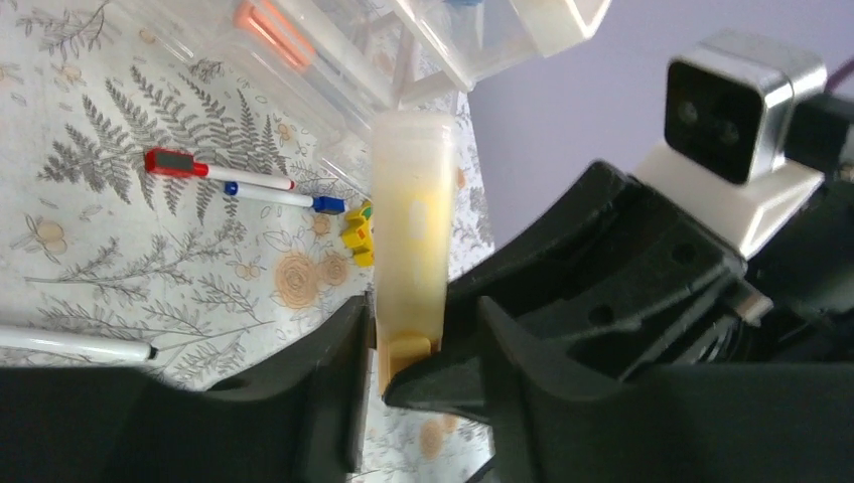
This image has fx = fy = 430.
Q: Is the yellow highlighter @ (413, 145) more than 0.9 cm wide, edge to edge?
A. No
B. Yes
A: B
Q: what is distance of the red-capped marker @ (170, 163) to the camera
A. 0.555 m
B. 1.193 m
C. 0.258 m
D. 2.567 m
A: C
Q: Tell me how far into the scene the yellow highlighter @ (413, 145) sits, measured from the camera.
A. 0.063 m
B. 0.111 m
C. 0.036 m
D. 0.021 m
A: B
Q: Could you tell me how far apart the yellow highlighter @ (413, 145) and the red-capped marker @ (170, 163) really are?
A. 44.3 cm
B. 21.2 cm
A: B
